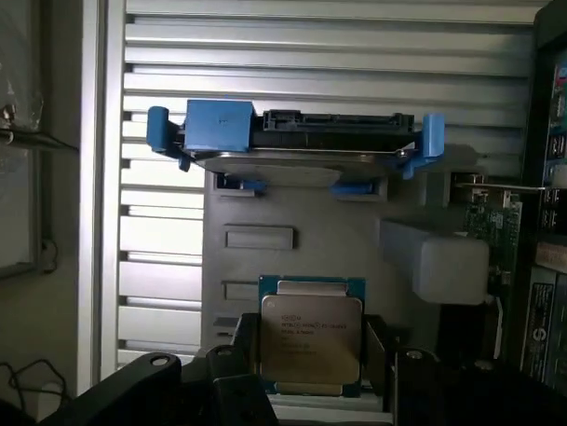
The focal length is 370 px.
[request] Which has the lower depth value, the silver hard drive at [290, 158] or the cpu at [310, 333]?
[reply] The cpu.
[request] Camera-to-surface at [352, 377] range? [inches]
[reply] 5.3 in.
[request] The surface at [512, 356] is how far from the cpu at [310, 333]? [inches]
[reply] 9.3 in.
[request] Taking depth into account, what's the distance between the silver hard drive at [290, 158] and the surface at [182, 247]? [inches]
[reply] 7.3 in.
[request] Please give distance of the surface at [352, 377] from the surface at [200, 61]. [inches]
[reply] 10.7 in.
[request] The surface at [371, 203] from the surface at [536, 250], distance? [inches]
[reply] 5.0 in.
[request] does the surface at [512, 356] exceed 20 in in distance from the camera
[reply] No.
[request] How far does the surface at [200, 61] lie from the point of view of this shot? [inches]
[reply] 12.1 in.
